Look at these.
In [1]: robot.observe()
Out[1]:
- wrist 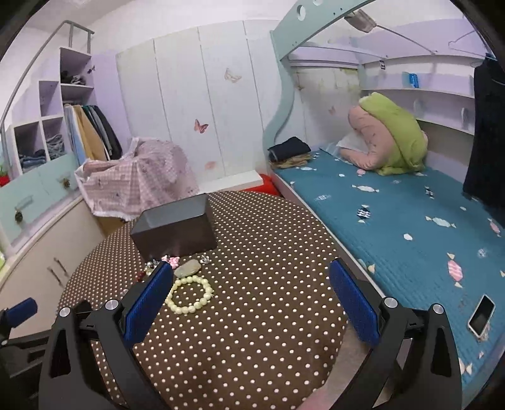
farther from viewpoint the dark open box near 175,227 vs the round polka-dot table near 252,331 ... dark open box
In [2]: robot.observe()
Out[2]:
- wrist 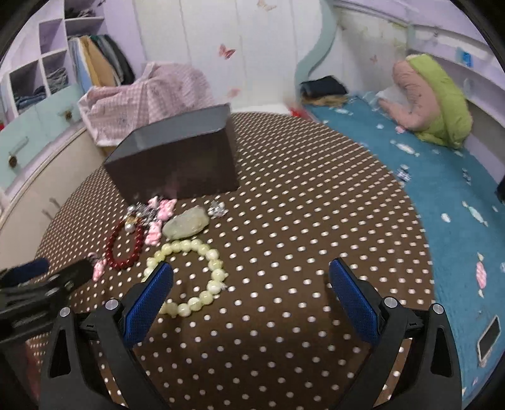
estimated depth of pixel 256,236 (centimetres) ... 15.5
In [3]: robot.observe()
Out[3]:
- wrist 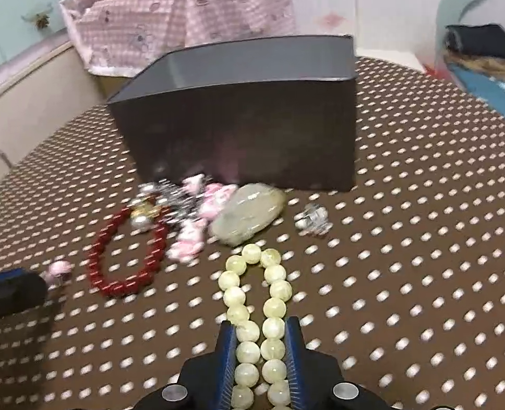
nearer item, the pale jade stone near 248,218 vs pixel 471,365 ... pixel 471,365
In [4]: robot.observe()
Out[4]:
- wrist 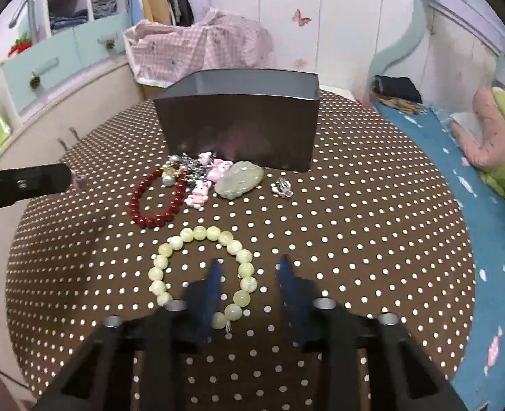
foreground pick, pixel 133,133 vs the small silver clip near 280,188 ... small silver clip near 280,188
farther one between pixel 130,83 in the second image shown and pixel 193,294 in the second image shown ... pixel 130,83 in the second image shown
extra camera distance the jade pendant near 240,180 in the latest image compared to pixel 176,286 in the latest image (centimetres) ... 4.8
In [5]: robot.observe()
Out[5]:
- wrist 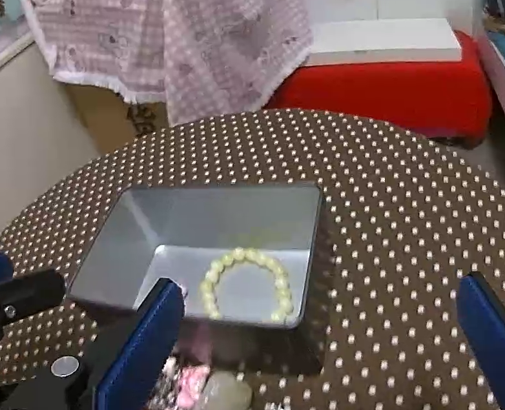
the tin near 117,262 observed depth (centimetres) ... 26.8
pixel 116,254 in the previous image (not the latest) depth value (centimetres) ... 13.7
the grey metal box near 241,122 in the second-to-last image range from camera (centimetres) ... 16.4
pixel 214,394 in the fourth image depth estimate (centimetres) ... 7.8
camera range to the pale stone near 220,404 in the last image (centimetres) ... 21.2
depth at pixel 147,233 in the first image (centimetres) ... 29.2
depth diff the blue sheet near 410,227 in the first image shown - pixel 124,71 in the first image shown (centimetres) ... -51.5
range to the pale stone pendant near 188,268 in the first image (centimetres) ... 28.2
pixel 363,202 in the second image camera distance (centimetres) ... 16.1
